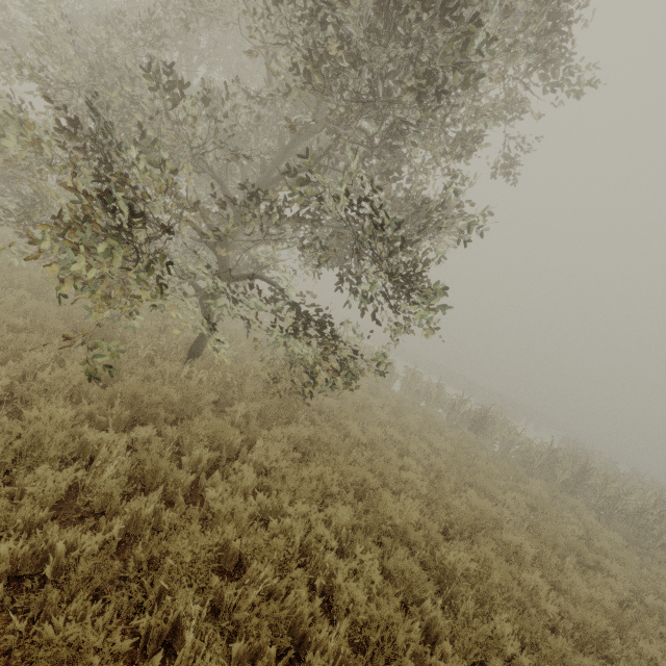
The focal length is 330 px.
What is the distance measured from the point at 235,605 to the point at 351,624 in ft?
4.52

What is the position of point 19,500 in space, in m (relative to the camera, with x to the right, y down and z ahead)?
(-3.03, 1.62, 3.22)

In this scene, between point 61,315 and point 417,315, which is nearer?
point 417,315

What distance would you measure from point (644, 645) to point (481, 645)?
3.50m

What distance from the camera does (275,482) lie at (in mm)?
5164

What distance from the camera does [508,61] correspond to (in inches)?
152

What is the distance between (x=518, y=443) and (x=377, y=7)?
17417mm

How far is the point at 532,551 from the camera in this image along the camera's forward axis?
6.22 metres

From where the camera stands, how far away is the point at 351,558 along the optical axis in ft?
13.9

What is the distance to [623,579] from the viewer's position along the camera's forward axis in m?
7.23

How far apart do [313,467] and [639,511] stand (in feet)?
43.4

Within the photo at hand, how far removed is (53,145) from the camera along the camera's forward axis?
595 cm

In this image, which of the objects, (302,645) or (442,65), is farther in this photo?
(442,65)

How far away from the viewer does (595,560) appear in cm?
796

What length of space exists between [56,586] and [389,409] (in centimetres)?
1050

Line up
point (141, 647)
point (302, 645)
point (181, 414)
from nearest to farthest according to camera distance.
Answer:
point (141, 647), point (302, 645), point (181, 414)

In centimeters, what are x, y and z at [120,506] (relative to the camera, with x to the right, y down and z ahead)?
(-221, 180, 346)

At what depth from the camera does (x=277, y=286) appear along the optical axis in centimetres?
702

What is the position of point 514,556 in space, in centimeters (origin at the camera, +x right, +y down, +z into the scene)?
(333, 409, 611)

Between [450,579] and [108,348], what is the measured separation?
5568mm

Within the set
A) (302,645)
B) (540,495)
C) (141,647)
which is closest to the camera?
(141,647)

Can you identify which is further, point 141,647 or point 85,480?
point 85,480

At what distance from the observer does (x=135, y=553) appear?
9.38 feet
